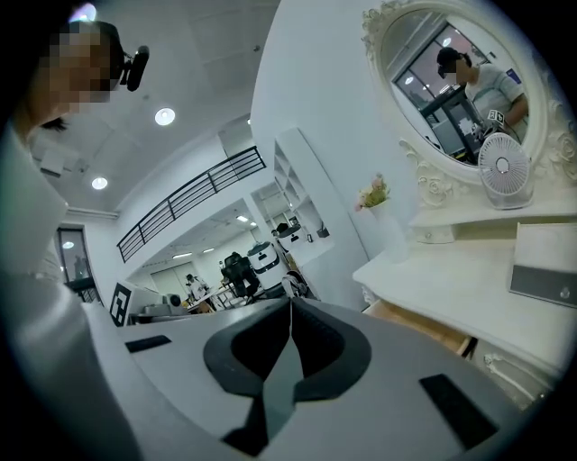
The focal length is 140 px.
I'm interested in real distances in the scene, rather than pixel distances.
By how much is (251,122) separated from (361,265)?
3421 mm

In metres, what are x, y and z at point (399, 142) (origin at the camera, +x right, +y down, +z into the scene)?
(0.457, -0.371, 0.417)

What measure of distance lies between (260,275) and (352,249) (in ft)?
6.19

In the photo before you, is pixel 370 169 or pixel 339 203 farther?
pixel 339 203

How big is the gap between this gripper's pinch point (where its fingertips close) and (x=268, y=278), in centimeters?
255.5

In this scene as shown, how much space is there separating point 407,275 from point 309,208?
1.55 metres

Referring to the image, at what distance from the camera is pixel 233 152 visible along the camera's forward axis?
3.68 meters

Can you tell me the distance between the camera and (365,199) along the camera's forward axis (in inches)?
17.54

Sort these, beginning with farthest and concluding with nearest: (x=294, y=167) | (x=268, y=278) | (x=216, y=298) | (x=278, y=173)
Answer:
(x=216, y=298)
(x=268, y=278)
(x=278, y=173)
(x=294, y=167)

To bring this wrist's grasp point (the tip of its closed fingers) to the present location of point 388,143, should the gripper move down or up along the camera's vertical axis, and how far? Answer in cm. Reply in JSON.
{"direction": "up", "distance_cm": 45.5}

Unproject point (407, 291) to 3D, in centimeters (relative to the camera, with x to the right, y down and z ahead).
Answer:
(33.2, 17.2, 29.8)

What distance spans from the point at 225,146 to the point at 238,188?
1818mm

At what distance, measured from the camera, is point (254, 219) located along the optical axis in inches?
127.81

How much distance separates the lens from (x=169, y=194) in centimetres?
319.0

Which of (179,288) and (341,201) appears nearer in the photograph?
(341,201)

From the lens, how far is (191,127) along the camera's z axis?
2.79 metres

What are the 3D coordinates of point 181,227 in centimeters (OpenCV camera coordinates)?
(-294.4, -10.2, 309.6)

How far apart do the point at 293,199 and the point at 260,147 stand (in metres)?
2.23

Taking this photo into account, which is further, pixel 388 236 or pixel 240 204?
pixel 240 204

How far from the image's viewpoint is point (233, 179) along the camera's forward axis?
338.3 centimetres

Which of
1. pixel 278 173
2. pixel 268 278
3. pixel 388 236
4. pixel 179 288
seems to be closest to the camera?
pixel 388 236

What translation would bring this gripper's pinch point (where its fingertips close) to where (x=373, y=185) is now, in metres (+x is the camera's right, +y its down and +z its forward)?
(0.299, -0.215, 0.315)

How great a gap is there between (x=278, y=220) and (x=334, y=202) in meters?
3.51

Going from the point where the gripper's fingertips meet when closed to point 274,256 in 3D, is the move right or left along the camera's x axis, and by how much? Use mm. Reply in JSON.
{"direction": "left", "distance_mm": 307}

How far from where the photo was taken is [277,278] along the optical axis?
2.48m

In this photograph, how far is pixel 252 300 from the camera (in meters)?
2.53

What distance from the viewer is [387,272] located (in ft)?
1.42
